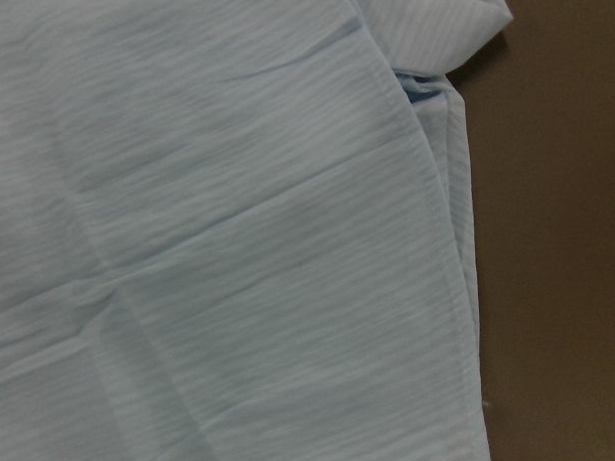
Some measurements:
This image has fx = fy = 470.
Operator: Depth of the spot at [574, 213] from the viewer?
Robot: 20.1 centimetres
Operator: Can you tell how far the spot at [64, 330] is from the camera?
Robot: 21.3 centimetres
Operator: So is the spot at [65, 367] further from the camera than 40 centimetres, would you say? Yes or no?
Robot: No
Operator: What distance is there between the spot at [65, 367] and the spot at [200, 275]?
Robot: 7.4 centimetres
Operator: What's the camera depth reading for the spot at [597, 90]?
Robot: 20.3 centimetres
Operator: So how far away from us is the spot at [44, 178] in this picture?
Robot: 22.3 centimetres
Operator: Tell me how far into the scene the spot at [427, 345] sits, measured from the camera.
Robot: 20.0 centimetres
